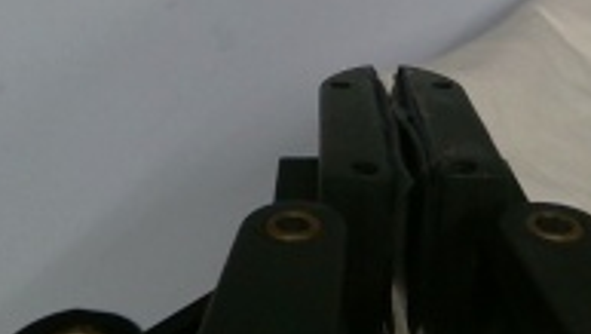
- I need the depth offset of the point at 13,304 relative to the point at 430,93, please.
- 7.8 centimetres.
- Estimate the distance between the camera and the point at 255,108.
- 18.9 centimetres.
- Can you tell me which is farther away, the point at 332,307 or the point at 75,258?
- The point at 75,258.
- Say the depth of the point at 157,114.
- 18.8 centimetres.
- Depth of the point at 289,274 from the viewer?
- 6.8 centimetres.
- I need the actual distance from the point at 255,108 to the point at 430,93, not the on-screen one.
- 9.8 centimetres.
